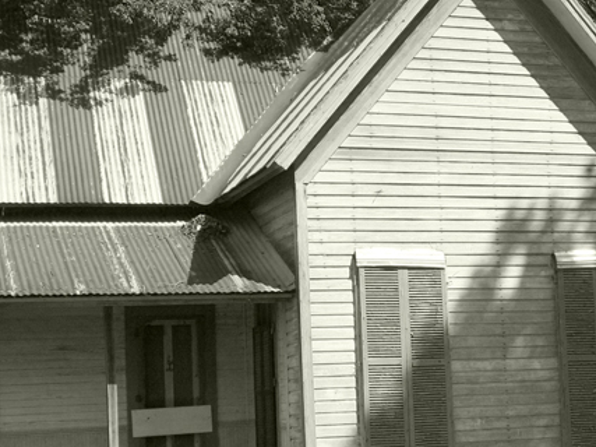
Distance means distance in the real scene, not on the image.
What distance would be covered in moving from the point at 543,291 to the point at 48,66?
7.36m

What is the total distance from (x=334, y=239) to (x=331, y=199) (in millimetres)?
441

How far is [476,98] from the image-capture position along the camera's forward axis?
1594cm

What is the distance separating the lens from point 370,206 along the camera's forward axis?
1538cm

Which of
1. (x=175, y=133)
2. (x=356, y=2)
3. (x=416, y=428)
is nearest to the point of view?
(x=416, y=428)

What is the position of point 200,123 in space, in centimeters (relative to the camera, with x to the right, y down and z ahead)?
(-125, -129, 1840)

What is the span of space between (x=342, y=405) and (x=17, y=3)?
8281mm

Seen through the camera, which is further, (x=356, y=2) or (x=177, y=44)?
(x=356, y=2)

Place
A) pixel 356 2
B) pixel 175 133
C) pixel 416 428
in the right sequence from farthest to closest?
1. pixel 356 2
2. pixel 175 133
3. pixel 416 428

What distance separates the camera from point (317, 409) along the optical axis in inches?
581

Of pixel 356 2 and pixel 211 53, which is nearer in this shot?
pixel 211 53

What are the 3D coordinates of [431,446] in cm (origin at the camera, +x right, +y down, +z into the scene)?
(143, 238, 1502)

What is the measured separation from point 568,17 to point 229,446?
6.50 m

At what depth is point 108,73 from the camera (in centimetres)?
1901

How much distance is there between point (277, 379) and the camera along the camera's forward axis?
15999 mm

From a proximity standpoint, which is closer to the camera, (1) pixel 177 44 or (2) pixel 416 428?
(2) pixel 416 428

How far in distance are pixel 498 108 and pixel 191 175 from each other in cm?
394

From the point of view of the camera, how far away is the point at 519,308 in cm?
1568

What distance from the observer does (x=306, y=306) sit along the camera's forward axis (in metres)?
14.9

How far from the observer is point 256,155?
51.7 ft

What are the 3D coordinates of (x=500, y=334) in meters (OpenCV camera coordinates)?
(2.25, 1.24, 15.55)

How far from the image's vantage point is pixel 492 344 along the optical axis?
15499mm

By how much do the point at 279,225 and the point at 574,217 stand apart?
3386mm
